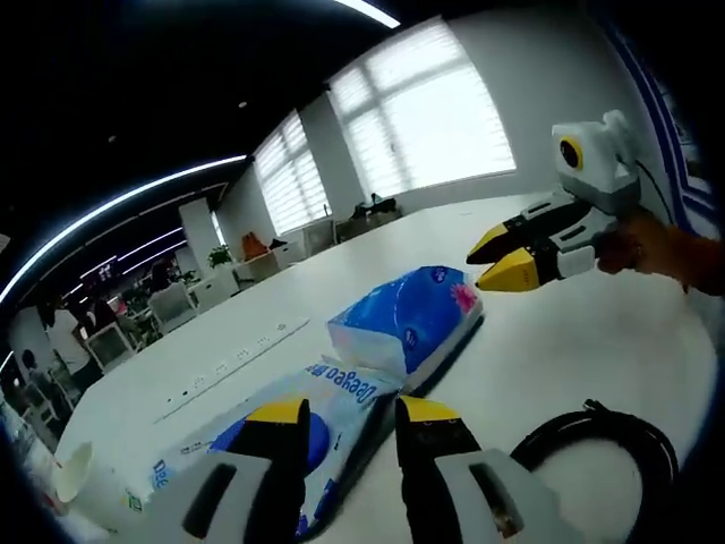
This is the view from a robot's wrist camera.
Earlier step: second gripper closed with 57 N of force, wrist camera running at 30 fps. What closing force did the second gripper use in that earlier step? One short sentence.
The second gripper closed with 57 N of force.
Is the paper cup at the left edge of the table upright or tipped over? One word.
Upright
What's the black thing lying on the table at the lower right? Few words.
A coiled black cable
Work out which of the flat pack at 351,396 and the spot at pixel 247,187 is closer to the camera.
The flat pack at 351,396.
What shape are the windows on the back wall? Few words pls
Tall rectangles
